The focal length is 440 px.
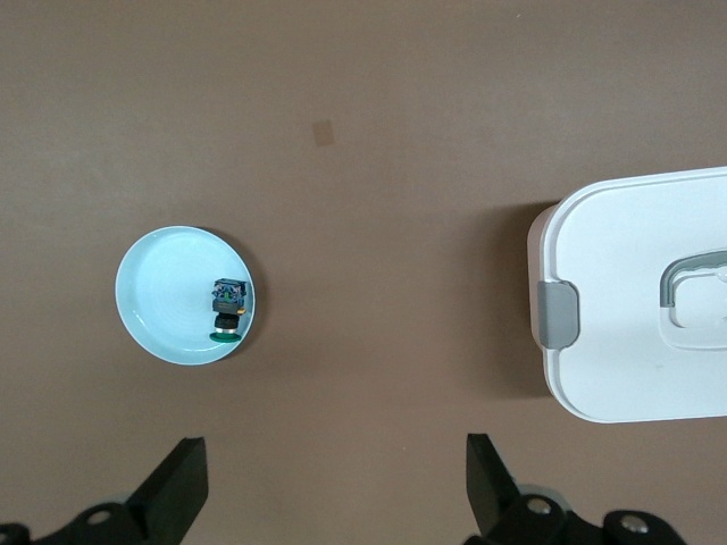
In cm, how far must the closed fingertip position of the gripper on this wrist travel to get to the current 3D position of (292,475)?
52.1

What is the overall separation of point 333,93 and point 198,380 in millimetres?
423

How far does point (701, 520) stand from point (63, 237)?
955 mm

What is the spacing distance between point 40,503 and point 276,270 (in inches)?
20.16

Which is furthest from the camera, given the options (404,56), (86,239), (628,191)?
(86,239)

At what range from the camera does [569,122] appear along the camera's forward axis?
53.2 cm

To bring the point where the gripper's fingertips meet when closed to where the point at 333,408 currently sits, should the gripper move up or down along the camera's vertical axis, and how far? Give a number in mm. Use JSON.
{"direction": "down", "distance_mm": 118}

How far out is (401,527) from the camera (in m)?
0.632

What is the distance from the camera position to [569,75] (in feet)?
1.717

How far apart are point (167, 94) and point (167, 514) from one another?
556mm

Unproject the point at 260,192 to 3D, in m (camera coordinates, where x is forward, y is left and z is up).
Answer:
(0.563, 0.136, 0.109)

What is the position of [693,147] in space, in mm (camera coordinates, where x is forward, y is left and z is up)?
(529, -396, 158)

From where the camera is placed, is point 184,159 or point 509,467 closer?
point 184,159

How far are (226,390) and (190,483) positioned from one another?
1.648ft

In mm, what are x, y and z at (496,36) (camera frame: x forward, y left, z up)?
(520, -155, 287)

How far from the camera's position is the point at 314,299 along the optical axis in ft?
1.913

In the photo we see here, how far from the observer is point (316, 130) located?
54.8 centimetres

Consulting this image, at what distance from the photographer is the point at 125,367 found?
612 mm

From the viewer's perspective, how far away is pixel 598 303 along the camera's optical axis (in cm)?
41.0

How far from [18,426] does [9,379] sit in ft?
0.234

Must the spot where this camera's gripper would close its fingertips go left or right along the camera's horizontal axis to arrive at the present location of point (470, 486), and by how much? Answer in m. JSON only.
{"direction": "right", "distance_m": 0.044}

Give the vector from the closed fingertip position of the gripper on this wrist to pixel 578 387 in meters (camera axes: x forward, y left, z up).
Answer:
(0.259, -0.215, -0.045)

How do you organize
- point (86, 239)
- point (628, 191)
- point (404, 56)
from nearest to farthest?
point (628, 191)
point (404, 56)
point (86, 239)

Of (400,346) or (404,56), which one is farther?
(400,346)

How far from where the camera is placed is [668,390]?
1.369ft

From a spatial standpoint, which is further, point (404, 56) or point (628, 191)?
point (404, 56)

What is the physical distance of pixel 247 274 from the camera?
569mm
